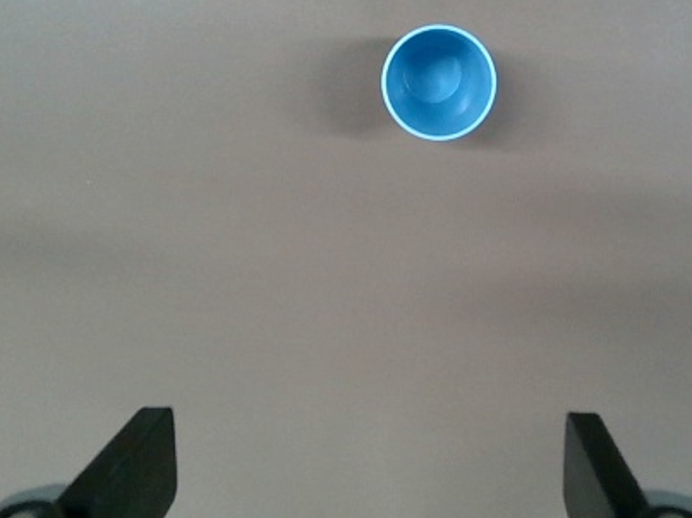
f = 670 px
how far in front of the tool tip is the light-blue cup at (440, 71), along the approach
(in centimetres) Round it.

41 centimetres

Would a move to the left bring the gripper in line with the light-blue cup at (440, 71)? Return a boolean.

false

